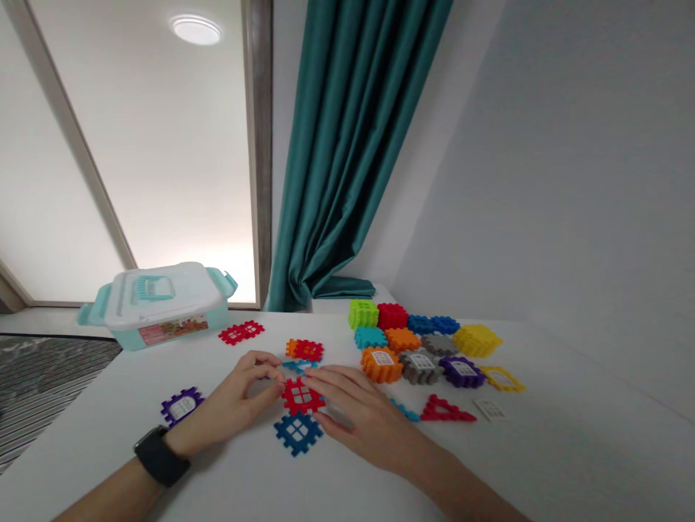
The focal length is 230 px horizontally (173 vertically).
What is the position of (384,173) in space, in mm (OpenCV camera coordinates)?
(115, -395, 831)

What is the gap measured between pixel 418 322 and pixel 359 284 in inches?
25.94

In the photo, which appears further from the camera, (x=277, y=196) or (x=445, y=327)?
(x=277, y=196)

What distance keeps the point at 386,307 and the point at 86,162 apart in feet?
4.389

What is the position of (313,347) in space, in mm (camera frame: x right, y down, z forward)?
(-69, 228, 448)

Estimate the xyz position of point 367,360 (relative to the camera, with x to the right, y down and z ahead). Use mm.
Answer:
(29, 224, 408)

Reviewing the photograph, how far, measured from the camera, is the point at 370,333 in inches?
18.69

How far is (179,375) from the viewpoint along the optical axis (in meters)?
0.318

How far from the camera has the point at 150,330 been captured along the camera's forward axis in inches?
13.34

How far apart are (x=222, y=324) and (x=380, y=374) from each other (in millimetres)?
329

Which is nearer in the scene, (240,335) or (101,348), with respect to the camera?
(240,335)

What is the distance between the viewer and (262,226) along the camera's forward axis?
0.983 meters

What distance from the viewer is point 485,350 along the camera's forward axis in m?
0.516

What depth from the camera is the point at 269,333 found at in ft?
1.525

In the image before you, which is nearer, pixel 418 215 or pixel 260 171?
pixel 260 171

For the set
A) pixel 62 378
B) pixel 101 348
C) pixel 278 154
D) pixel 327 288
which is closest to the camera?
pixel 62 378

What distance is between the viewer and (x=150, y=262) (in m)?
1.234

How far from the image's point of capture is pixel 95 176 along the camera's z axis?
73.6 centimetres

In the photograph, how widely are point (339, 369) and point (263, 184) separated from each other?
89.6cm

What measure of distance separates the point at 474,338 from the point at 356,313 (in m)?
0.220

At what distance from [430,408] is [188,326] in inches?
17.61

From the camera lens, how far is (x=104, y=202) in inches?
31.61

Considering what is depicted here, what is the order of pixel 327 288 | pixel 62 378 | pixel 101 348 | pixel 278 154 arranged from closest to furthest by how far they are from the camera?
1. pixel 62 378
2. pixel 101 348
3. pixel 278 154
4. pixel 327 288
